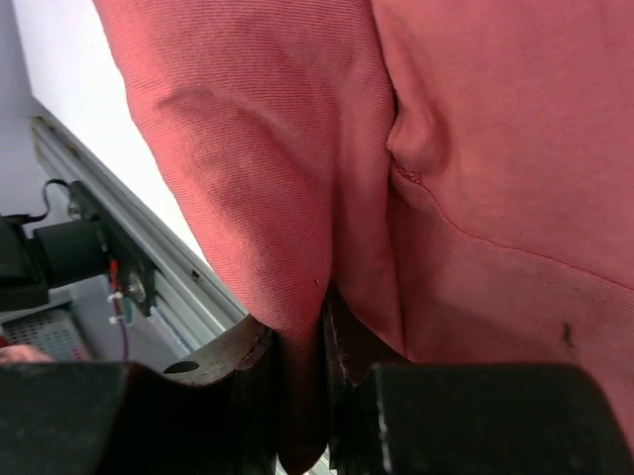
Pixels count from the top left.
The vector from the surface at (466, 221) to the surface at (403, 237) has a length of 1 inch.
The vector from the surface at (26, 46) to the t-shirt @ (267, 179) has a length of 21 inches.
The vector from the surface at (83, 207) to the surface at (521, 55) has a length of 18 inches.
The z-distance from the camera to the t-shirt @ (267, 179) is 4 inches.
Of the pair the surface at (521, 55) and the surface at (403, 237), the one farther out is the surface at (403, 237).
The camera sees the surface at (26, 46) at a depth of 18 inches.
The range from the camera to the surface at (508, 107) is 4 inches.
